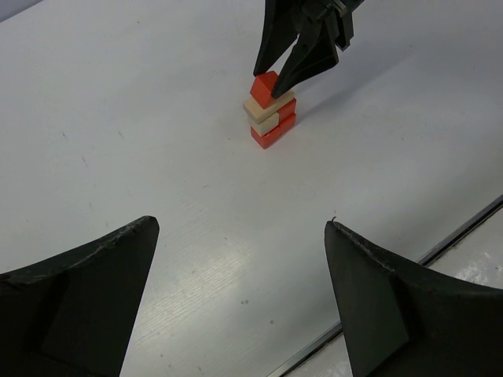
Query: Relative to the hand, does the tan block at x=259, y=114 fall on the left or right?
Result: Should be right.
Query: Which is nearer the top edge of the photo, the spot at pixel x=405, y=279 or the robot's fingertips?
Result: The robot's fingertips are nearer the top of the photo than the spot at pixel x=405, y=279.
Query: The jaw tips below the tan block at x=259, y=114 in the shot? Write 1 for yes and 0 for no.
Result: 1.
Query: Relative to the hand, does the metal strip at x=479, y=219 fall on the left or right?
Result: Should be right.
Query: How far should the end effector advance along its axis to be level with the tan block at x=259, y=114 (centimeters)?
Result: Roughly 22.6 centimeters.
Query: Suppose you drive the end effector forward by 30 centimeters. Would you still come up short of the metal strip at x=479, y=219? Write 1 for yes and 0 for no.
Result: 0
